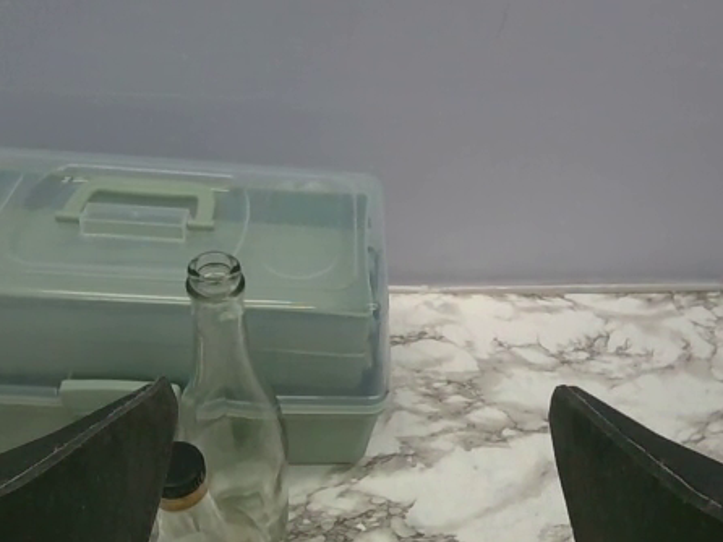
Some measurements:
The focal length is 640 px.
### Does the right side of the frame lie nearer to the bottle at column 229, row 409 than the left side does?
No

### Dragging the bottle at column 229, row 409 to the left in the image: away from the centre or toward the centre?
Away from the centre

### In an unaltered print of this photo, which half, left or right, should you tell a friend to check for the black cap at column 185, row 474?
Left

